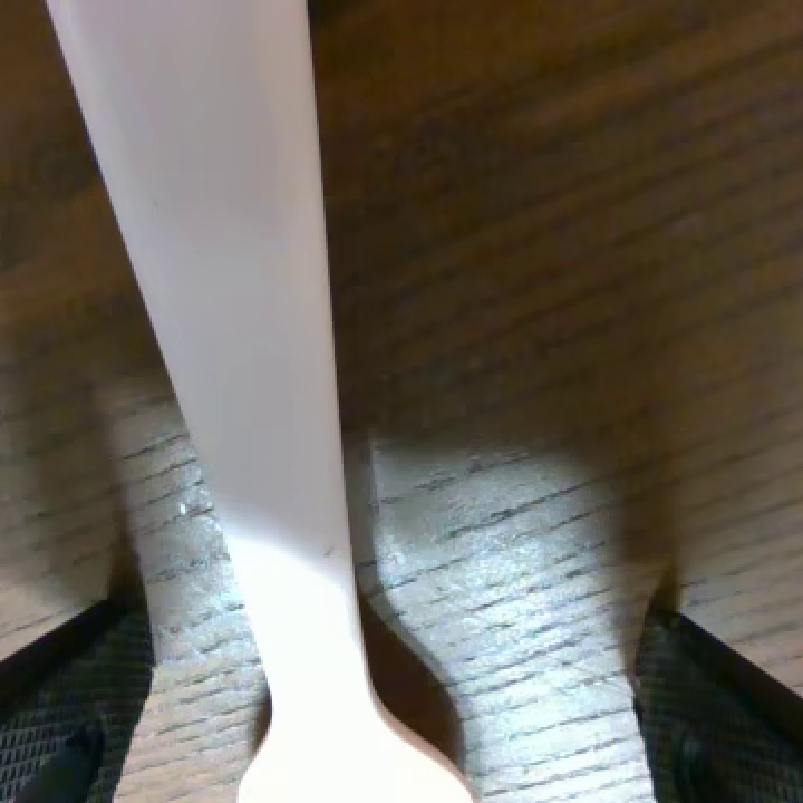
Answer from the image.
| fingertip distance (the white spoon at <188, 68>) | 7 centimeters |
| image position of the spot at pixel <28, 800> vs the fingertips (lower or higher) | lower |
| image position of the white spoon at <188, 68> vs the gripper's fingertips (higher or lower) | higher |
